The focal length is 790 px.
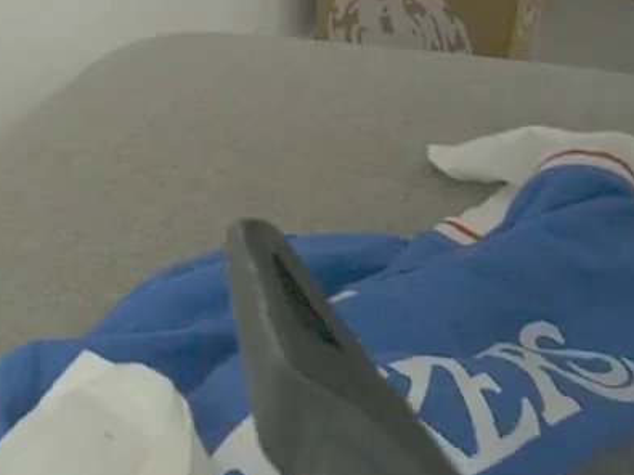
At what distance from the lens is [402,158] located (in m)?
0.436

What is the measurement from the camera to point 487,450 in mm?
252

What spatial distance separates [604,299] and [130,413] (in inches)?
7.11

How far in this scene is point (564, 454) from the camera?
0.876ft

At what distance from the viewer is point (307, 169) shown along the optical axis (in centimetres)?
42.9

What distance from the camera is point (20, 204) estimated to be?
415mm

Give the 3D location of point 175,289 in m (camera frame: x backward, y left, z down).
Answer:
(-0.333, 0.059, 0.023)

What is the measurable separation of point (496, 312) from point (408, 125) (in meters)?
0.186

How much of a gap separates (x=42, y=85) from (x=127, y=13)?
13.8cm

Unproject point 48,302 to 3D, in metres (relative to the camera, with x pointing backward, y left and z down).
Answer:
(-0.347, 0.120, 0.032)

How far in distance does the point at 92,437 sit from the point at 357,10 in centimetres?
91.4

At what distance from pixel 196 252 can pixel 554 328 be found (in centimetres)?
15.1

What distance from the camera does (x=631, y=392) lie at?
28.7 centimetres

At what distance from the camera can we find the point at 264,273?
95 mm

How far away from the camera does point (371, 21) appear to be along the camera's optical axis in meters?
1.043

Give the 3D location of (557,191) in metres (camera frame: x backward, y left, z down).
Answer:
(-0.347, -0.091, -0.019)

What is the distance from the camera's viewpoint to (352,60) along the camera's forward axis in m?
0.541

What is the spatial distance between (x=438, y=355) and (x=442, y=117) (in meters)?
0.220
